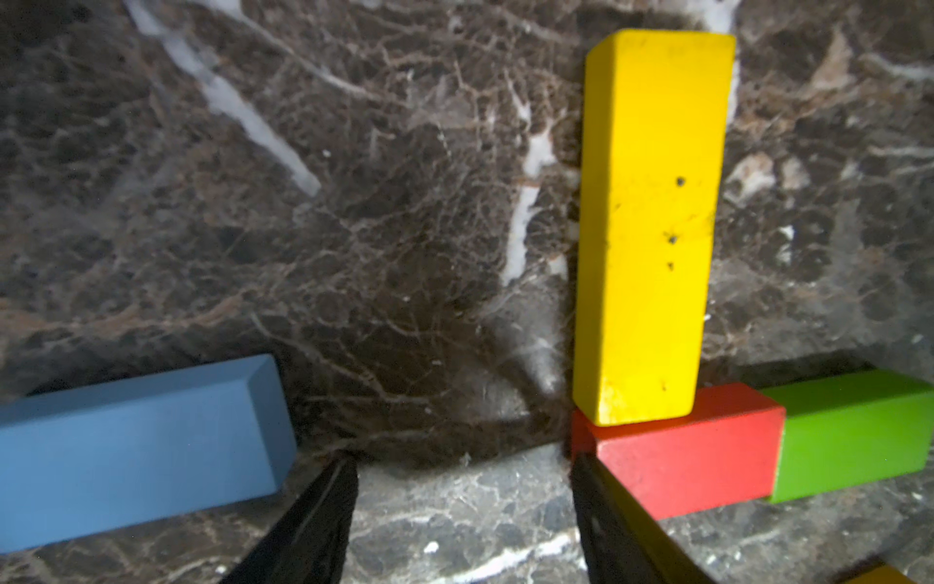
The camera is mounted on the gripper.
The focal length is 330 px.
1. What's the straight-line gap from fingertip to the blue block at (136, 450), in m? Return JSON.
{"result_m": 0.076}
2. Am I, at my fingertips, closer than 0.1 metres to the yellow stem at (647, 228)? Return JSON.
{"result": true}
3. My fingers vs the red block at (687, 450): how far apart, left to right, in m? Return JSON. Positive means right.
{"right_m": 0.064}
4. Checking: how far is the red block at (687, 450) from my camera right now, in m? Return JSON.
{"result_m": 0.093}
